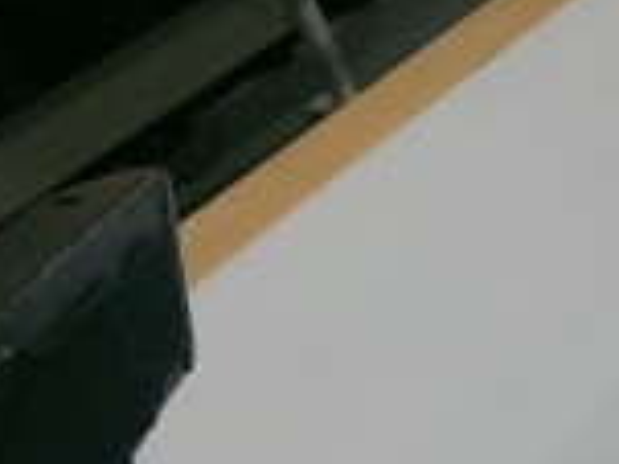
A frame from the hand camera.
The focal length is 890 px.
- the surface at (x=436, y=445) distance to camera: 0.28 m.
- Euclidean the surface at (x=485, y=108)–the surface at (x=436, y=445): 0.22 m.
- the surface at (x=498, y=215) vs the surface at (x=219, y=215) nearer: The surface at (x=498, y=215).
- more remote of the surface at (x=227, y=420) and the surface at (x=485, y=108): The surface at (x=485, y=108).
